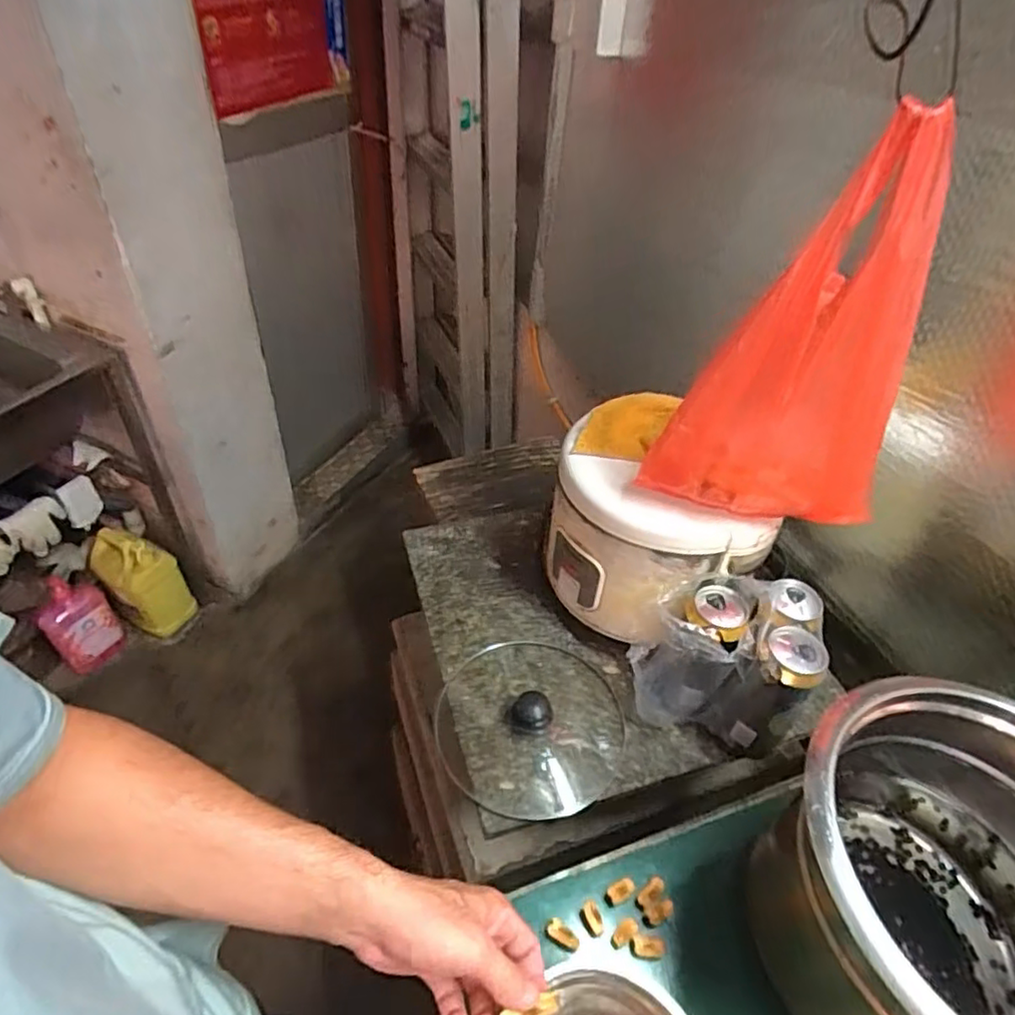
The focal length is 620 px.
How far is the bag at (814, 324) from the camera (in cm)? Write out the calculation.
Edge pixels: (911, 96), (803, 521)
Real size ≈ 35.8 cm
Size in the image = √((911 - 803)² + (521 - 96)²) = 439 px
Depth = focal length · real size / size in the image = 620 · 35.8 / 439 = 50.6 cm
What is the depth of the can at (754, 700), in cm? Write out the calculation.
Edge pixels: (811, 632), (723, 744)
Real size ≈ 14.7 cm
Size in the image = √((811 - 723)² + (744 - 632)²) = 142 px
Depth = focal length · real size / size in the image = 620 · 14.7 / 142 = 64.2 cm
